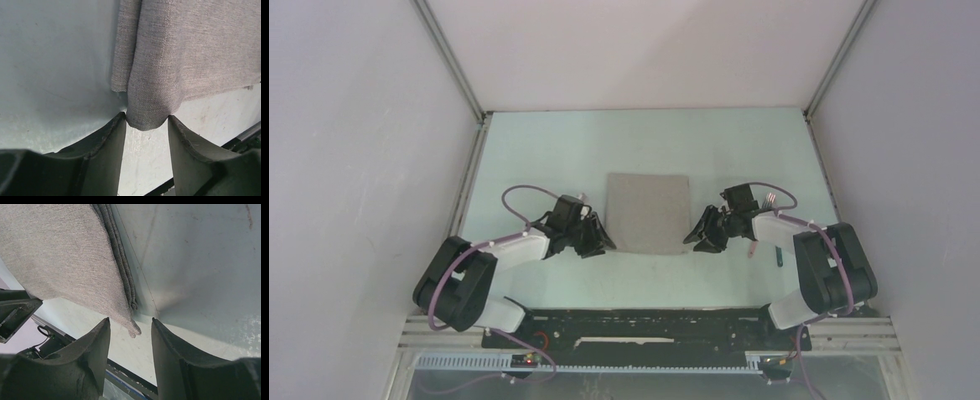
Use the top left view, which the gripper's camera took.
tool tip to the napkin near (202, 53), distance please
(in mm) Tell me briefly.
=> Distance from the claw tips to the napkin near (202, 53) is estimated at 86 millimeters.
